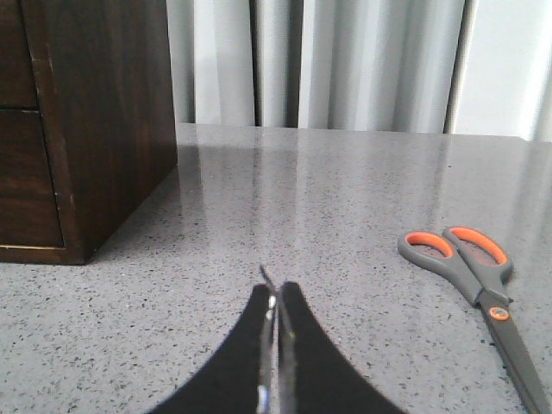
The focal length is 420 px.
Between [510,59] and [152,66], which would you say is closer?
[152,66]

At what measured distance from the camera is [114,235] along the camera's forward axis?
360mm

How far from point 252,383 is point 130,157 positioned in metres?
0.353

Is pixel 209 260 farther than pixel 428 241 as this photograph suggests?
No

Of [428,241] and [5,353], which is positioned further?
[428,241]

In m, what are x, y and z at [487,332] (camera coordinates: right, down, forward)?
(0.125, 0.081, 0.255)

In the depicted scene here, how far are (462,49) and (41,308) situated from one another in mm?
675

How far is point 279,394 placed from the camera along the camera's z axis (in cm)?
10.0

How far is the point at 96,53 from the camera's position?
1.033 ft

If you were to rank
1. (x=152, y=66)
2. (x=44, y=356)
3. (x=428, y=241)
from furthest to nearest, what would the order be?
(x=152, y=66)
(x=428, y=241)
(x=44, y=356)

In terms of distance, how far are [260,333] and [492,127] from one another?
734 mm

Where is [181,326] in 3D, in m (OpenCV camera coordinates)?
(-0.059, 0.077, 0.255)

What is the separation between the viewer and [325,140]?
2.216 ft

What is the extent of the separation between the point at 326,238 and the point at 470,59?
18.96 inches

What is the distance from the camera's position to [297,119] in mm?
763

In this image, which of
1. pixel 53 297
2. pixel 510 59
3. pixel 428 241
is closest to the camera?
pixel 53 297

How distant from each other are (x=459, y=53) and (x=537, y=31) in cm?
11.0

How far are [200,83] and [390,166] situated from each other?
0.372m

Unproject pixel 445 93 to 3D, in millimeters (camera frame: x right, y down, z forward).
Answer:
(278, -175, 712)

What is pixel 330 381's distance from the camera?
71 mm

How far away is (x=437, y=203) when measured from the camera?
438 mm

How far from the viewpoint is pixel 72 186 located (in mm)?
293

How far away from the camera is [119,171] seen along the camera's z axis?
1.200 ft
